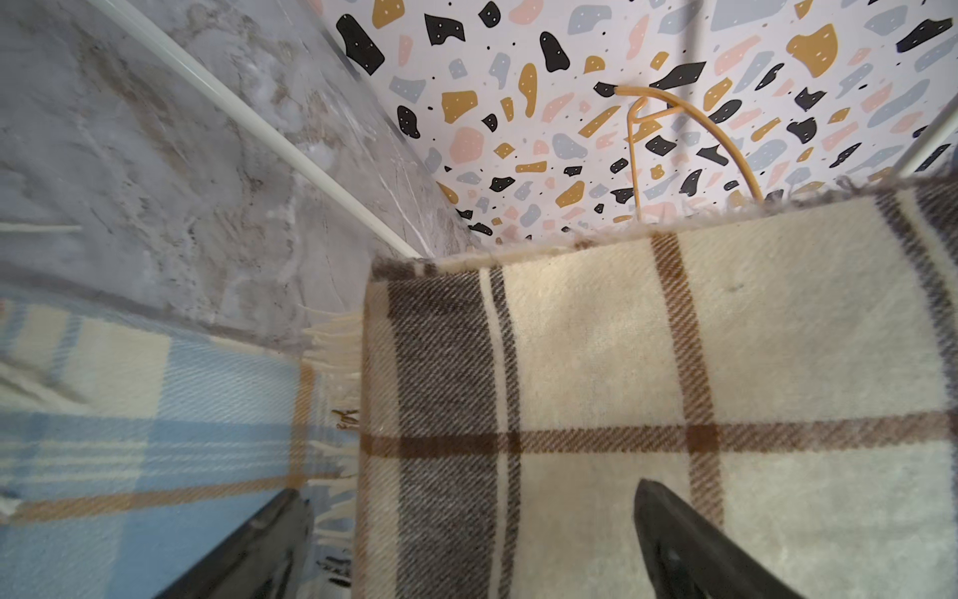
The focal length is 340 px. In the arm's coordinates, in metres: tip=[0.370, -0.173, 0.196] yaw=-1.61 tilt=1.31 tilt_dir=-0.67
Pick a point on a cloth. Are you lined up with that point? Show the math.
Cloth: at (134, 479)
Going straight down, the gripper lands at: (157, 493)
Error right in the image ≈ -0.010 m
Error up in the image ≈ 0.006 m
Image right, in the arm's axes = (cos(yaw), sin(yaw)) = (cos(-1.61), sin(-1.61)) = (-0.039, -0.999)
Image up, in the arm's axes = (-sin(yaw), cos(yaw)) = (0.999, -0.039)
Move = error right × image right + error up × image up = -0.010 × (-0.039, -0.999) + 0.006 × (0.999, -0.039) = (0.006, 0.010) m
Goal = tip + move = (0.370, -0.173) + (0.006, 0.010) = (0.376, -0.163) m
Length of the move = √(0.006² + 0.010²) = 0.012 m
Lined up (within 0.02 m)? 0.012 < 0.02, so yes
